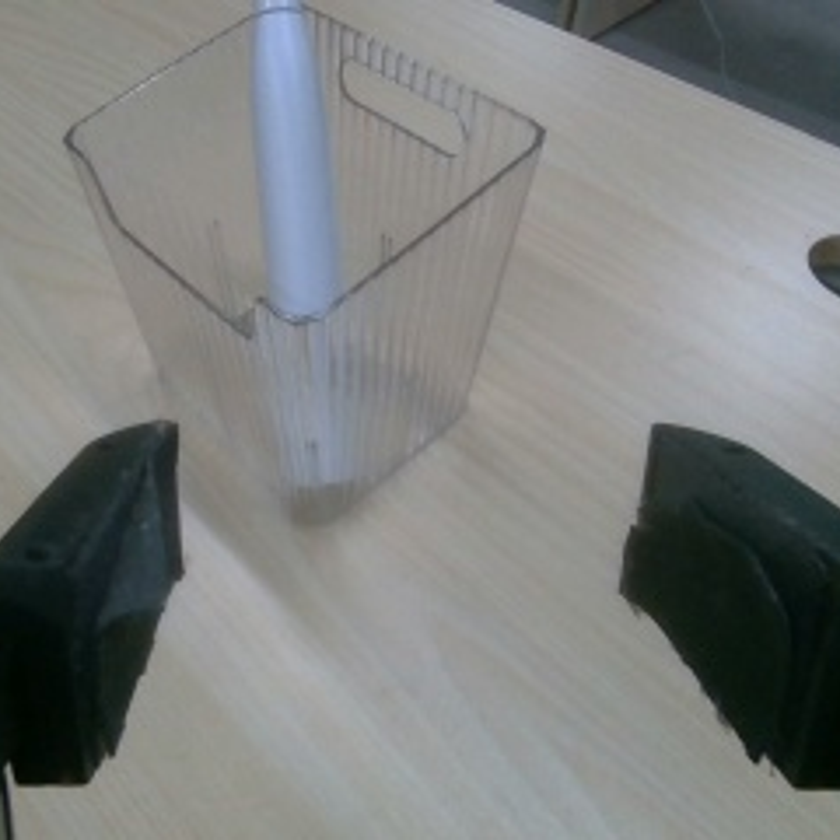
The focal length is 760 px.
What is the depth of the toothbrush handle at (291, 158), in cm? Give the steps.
Real span ≈ 2.3 cm
Opposite edges: (256, 161), (330, 155)
Apparent span = sqrt((330 - 256)^2 + (161 - 155)^2) = 74 px
Distance = focal length * real span / apparent span = 760 * 2.3 / 74 = 23.6 cm
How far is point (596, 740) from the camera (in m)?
0.220
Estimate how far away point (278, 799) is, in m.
0.211
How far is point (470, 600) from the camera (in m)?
0.246
